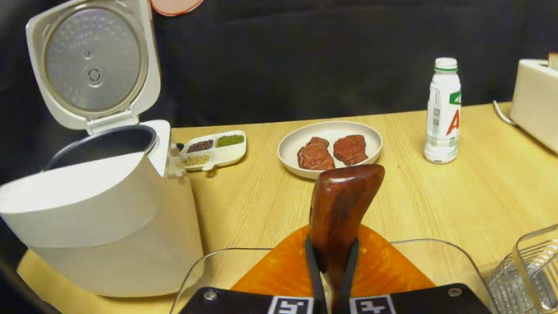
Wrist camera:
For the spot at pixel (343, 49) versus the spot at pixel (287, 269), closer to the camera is the spot at pixel (287, 269).
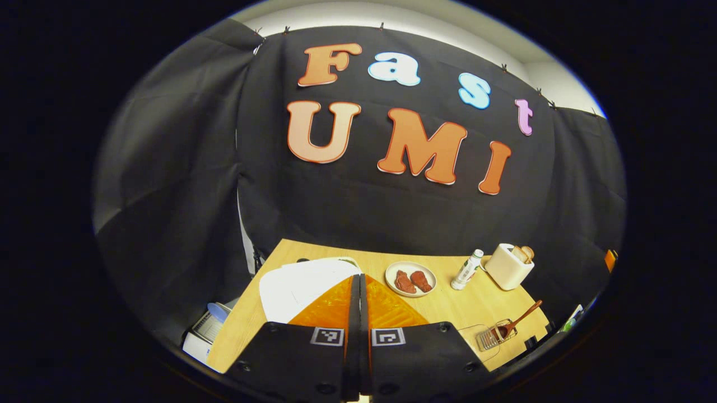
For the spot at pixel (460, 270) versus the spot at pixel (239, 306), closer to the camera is the spot at pixel (239, 306).
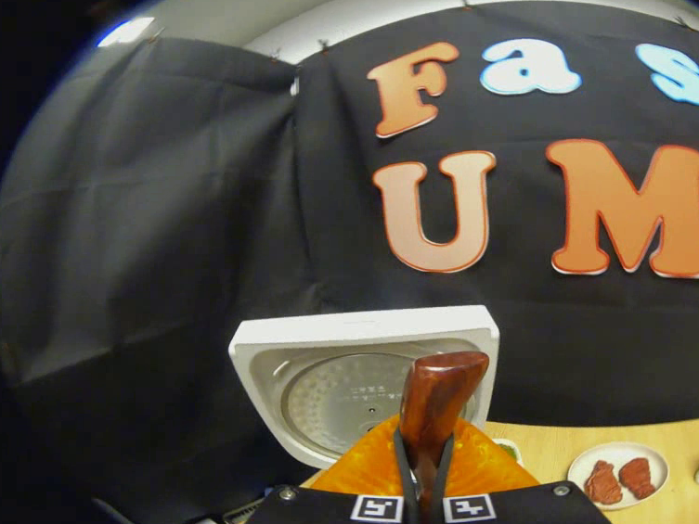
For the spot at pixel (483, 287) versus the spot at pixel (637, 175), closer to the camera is the spot at pixel (637, 175).
